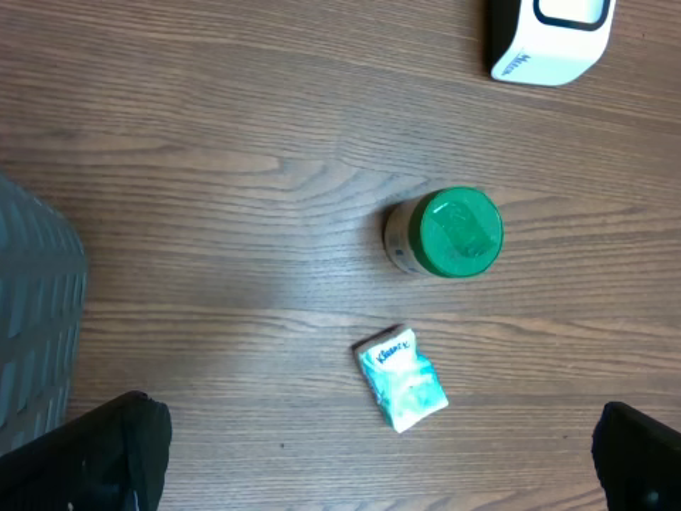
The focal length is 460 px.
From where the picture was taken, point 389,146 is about three hundred ninety-nine millimetres away.
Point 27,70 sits three hundred forty-five millimetres from the camera.
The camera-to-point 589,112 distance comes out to four hundred forty-one millimetres.
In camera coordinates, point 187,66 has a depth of three hundred sixty-seven millimetres.
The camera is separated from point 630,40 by four hundred fifty-two millimetres.
